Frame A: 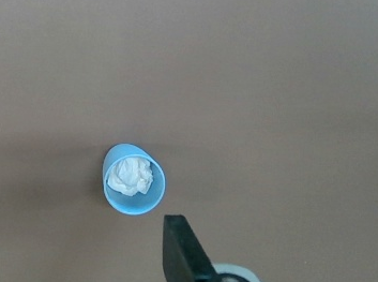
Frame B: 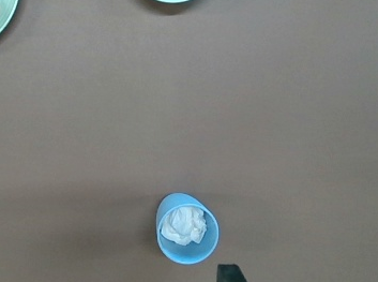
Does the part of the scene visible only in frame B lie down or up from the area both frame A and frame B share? Up.
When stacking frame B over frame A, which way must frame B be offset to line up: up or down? Up.
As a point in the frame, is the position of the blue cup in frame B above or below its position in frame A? Below.
